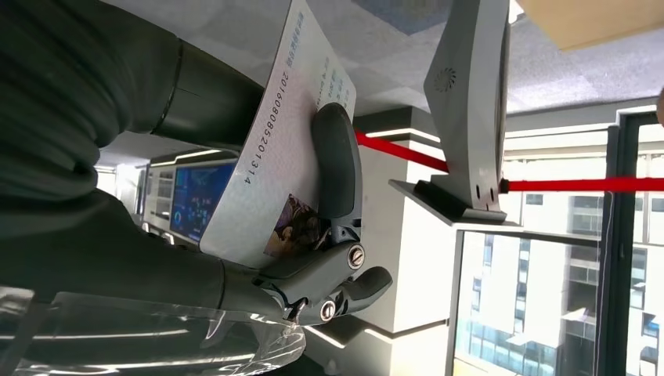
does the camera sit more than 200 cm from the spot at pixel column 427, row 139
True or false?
true
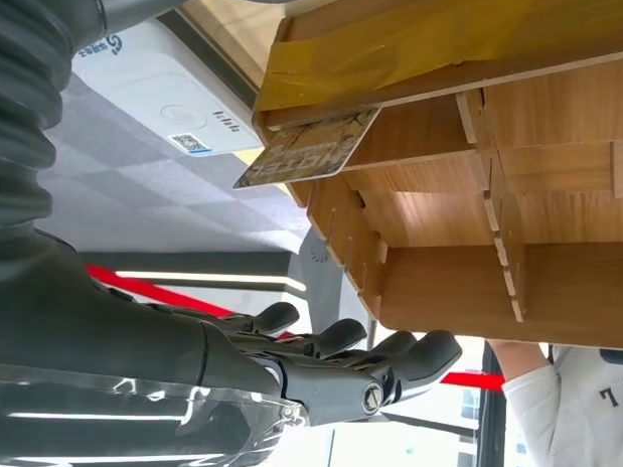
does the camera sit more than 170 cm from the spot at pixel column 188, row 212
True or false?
true
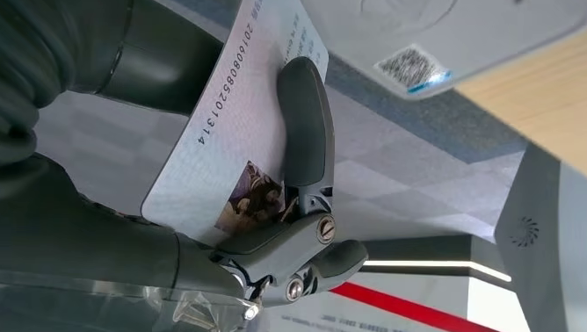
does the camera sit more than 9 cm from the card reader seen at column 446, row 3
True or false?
true
